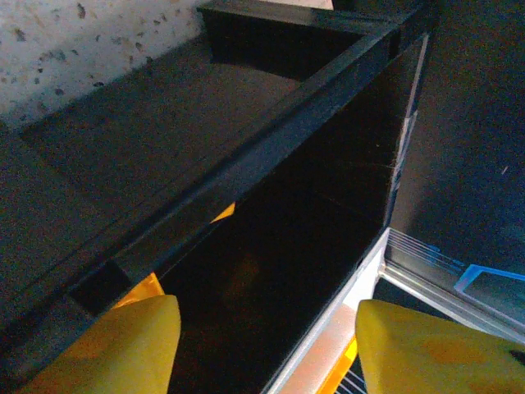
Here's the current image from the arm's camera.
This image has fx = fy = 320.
In gripper-forward terms, how far away is the black bin at (287, 246) from the tips in meters? No need to be exact. Number only. 0.08
By how much, and which way, is the black bin at (287, 246) off to the side of the gripper in meters? No need to be exact. right 0.01
